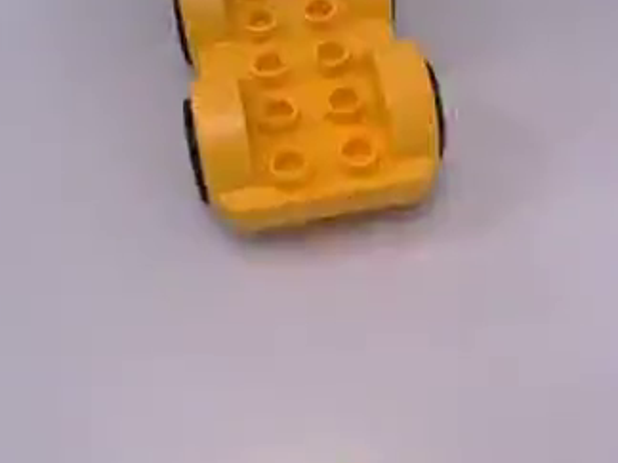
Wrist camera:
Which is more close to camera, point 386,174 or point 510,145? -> Point 386,174.
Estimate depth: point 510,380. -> About 166 mm.
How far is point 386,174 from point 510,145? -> About 46 mm.
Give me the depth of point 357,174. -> About 174 mm.
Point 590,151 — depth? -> About 198 mm.
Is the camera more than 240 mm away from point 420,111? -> No.
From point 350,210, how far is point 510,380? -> About 54 mm.
